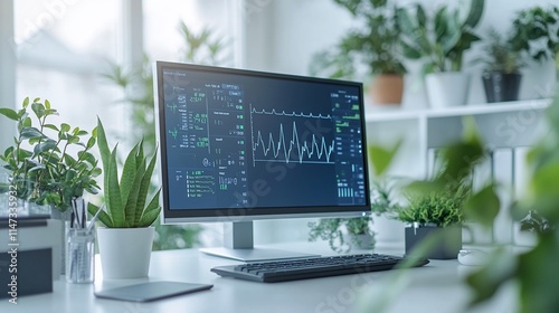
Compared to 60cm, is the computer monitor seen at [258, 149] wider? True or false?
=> False.
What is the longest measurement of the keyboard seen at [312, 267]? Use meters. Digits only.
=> 0.423
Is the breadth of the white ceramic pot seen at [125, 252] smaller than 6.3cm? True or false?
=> False.
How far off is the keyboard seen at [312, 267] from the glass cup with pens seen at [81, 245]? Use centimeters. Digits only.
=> 45.0
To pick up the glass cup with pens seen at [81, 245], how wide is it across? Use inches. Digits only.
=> 2.1
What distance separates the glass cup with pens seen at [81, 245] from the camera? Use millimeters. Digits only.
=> 2136
